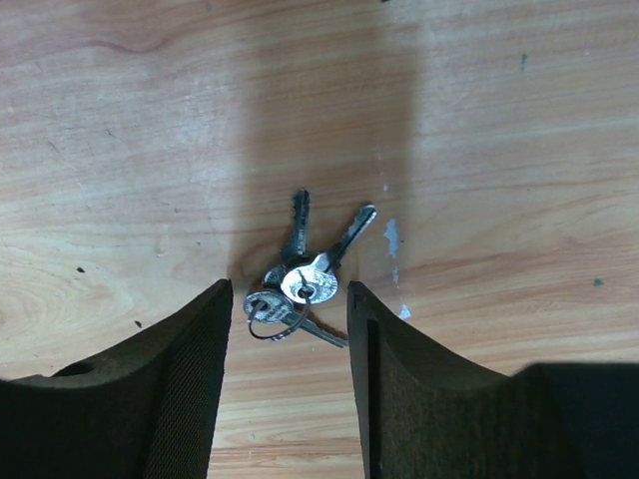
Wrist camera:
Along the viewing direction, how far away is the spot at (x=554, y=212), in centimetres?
~13.2 centimetres
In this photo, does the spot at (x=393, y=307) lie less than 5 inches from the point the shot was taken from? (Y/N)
N
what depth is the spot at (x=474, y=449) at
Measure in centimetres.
~4.7 centimetres
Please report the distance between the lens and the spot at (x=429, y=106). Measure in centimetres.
~11.6 centimetres
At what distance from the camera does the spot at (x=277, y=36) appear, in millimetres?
~108 millimetres
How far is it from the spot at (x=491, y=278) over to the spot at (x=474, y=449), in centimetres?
~10.8 centimetres
